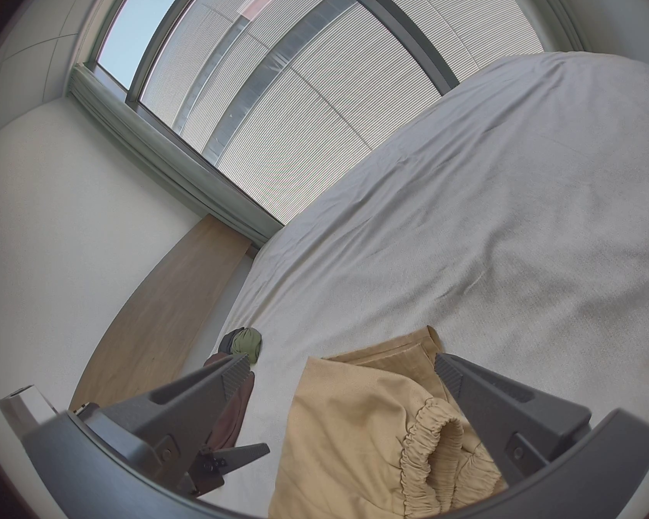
> At what distance from the camera does pixel (314, 385) appear? (in millimeters) Number only.
242
> Could you tell me how far apart pixel (320, 122) and pixel (272, 289) really are? (in millimeters) Number only.
967
> Determine whether pixel (272, 289) or pixel (325, 315) is closer to the camera.
pixel (325, 315)
> Measure how far pixel (285, 192) and pixel (297, 162) are from each other. (in millimeters) Number only.
222
> Let me know the depth of pixel (320, 122). (in millimeters) Number only.
1019
> What's farther from the viewpoint: pixel (294, 145) or pixel (285, 192)?
pixel (285, 192)
